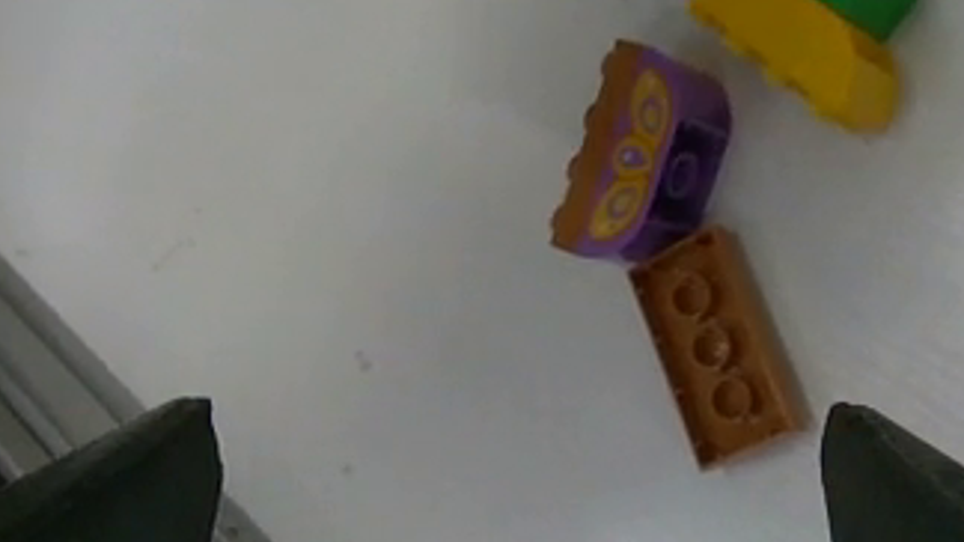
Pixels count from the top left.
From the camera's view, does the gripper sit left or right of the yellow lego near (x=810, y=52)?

left

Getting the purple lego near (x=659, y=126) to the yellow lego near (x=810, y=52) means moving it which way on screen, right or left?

right

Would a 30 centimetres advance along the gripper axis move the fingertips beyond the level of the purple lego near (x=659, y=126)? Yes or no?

Yes.

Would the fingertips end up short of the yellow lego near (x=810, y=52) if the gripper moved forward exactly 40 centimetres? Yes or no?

No.

